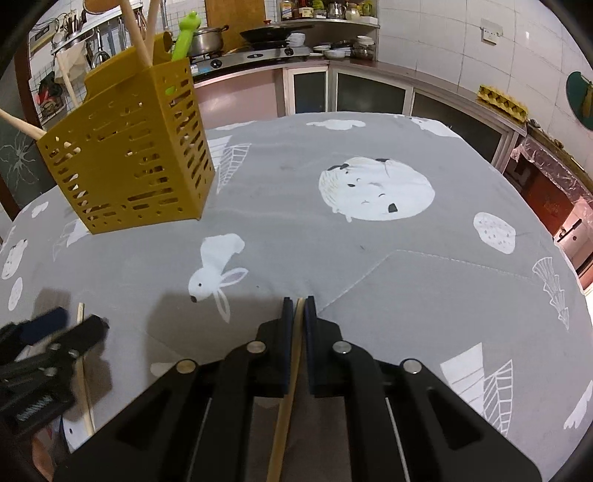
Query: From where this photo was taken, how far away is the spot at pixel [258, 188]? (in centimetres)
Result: 19.7 cm
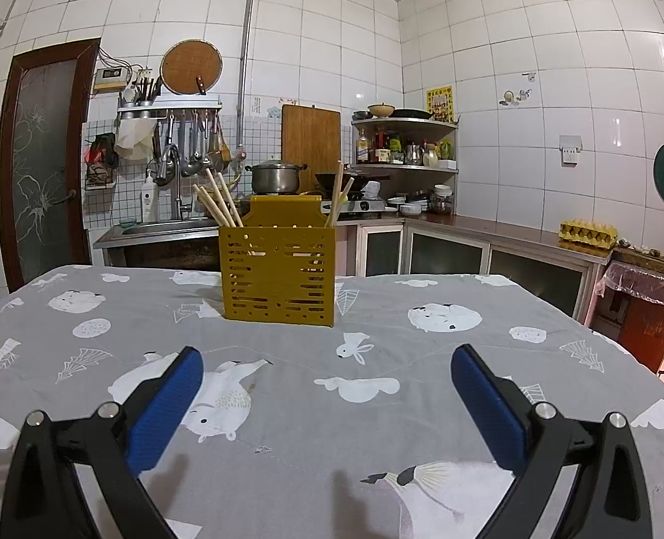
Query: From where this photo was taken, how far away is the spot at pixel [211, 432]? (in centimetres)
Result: 19.9 cm
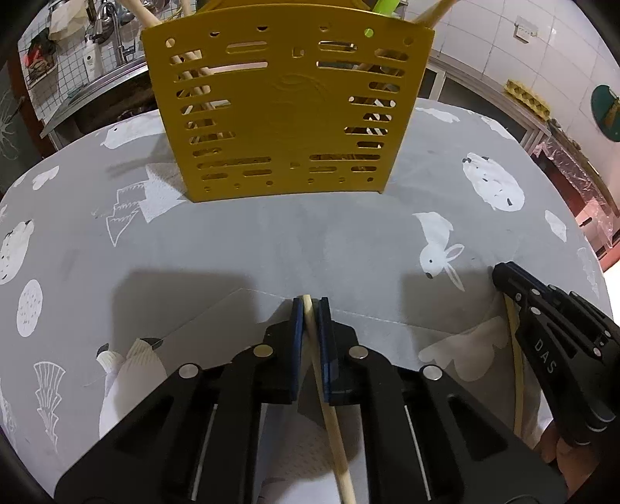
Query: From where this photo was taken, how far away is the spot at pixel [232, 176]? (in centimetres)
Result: 15.1 cm
